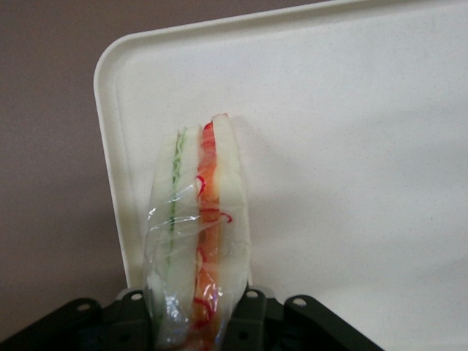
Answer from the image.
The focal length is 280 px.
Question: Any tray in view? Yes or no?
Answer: Yes.

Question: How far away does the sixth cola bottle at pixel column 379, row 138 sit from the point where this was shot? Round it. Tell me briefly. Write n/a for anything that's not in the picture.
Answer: n/a

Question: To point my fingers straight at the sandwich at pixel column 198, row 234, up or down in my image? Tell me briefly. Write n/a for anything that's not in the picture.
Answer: Direction: up.

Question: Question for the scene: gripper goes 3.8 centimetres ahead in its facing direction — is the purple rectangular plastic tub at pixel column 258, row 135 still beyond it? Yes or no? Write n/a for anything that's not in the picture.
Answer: n/a

